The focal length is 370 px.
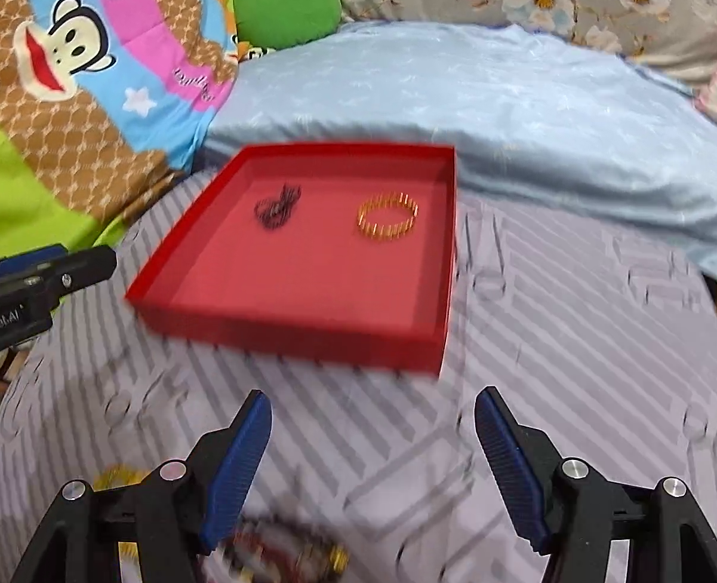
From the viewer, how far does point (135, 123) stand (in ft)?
1.48

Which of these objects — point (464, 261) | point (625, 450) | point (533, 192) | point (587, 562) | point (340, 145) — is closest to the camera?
point (587, 562)

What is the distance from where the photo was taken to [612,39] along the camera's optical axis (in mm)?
720

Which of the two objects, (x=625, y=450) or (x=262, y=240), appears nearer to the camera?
(x=625, y=450)

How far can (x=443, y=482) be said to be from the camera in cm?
18.7

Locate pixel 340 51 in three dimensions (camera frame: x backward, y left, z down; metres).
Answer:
(-0.754, 0.048, -0.578)

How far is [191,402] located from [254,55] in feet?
3.11

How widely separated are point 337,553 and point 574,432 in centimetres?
16.1

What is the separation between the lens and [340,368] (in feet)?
0.80

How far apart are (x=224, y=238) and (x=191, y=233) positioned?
3.8 centimetres

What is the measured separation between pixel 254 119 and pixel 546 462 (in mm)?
543

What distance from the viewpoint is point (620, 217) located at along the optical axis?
15.06 inches

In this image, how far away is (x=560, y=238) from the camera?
31.2 cm

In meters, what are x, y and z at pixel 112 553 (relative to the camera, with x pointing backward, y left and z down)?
(-0.055, 0.058, 0.060)

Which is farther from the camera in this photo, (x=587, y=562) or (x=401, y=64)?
(x=401, y=64)

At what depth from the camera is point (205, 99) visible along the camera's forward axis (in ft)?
1.83

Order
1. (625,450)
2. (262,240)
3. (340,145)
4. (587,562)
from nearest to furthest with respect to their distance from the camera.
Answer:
(587,562) < (625,450) < (262,240) < (340,145)

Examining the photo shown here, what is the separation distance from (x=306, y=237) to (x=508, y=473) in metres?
0.29

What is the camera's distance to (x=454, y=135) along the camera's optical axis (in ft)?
1.35

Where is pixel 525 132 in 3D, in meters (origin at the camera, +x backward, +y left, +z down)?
(-0.402, -0.208, -0.202)

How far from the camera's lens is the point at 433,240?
32.3cm

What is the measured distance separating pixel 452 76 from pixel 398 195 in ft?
1.19

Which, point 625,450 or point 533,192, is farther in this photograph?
point 533,192
